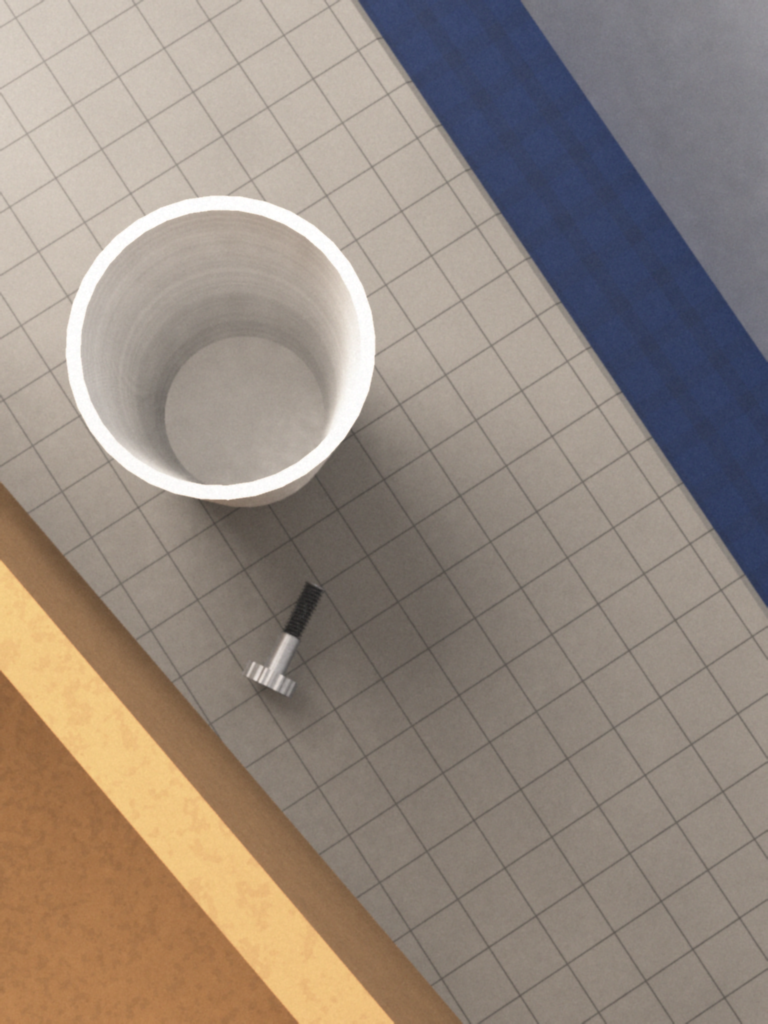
> How far into the scene is pixel (595, 341), counting from the camera? Reply in plain English.
Approximately 124.6 centimeters.
> Give me the depth of the bolt seen at (286, 645). Reply in plain English.
Maybe 57.5 centimeters.
> How far does the cup seen at (221, 350) lie from the point of view of this shot? Reply in plain English.
About 59.1 centimeters.
> Seen from the camera, which is farther off, pixel (596, 209) or pixel (733, 802)? Reply in plain English.
It would be pixel (596, 209).
> Can you tell how far pixel (363, 323) is from the camera? Reply in plain English.
Somewhere near 49.8 centimeters.
> Judging from the image, how far is the bolt seen at (286, 645) from the cup seen at (221, 350)? Reply in plain English.
The distance is about 8.1 centimeters.
> How far does pixel (180, 455) lie from the point of view of this shot? Reply in plain English.
About 58.7 centimeters from the camera.
